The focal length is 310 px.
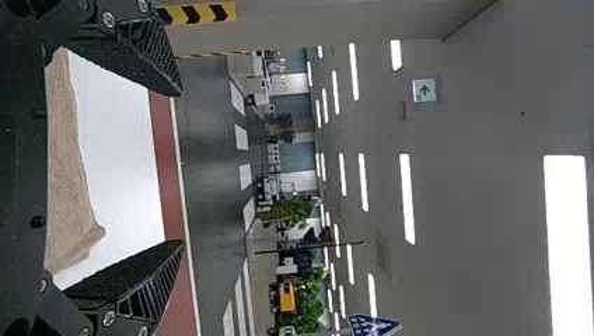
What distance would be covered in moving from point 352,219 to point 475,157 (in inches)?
238.67

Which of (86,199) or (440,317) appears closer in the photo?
(86,199)

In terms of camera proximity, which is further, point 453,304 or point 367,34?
point 453,304

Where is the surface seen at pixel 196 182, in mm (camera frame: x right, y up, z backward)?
(-1297, -198, -3762)

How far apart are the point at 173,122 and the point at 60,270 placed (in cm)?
307.3

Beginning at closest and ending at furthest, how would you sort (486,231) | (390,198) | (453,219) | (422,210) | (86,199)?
(86,199) < (486,231) < (453,219) < (422,210) < (390,198)

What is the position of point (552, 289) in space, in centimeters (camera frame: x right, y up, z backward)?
(162.8, -79.5, -195.6)

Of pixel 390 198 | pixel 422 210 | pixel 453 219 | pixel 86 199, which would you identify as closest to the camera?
pixel 86 199

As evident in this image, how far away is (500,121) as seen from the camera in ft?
7.59

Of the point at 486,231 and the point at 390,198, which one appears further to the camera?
the point at 390,198

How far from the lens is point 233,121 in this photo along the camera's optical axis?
262.24 inches

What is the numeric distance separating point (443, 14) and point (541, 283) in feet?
6.99

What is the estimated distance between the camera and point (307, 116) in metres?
11.25

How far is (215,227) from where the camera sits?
4.36 m

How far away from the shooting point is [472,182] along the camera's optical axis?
2744 mm

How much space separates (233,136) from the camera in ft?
21.22

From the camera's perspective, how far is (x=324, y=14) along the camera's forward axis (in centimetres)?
225.4

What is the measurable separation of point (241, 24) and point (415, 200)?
10.119 ft

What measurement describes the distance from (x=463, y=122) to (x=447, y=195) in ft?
2.73

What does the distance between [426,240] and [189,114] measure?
3353 mm

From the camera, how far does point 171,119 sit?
3.13 meters

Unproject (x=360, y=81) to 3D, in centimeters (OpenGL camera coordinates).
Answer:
(122.9, 176.5, -631.8)

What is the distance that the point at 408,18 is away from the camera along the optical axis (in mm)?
2465
